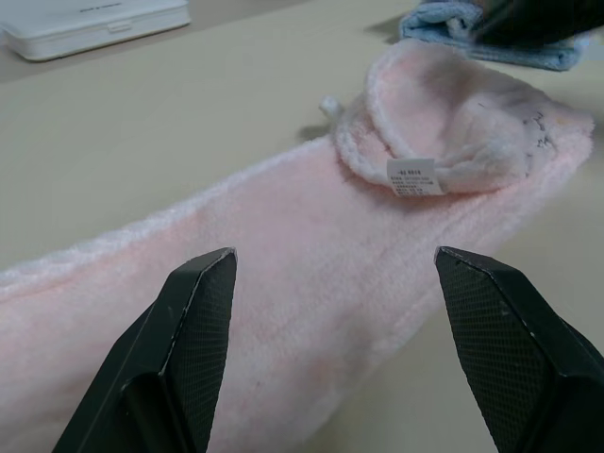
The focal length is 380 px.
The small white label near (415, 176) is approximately 2 cm in width.
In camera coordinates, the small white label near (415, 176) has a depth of 16 cm.
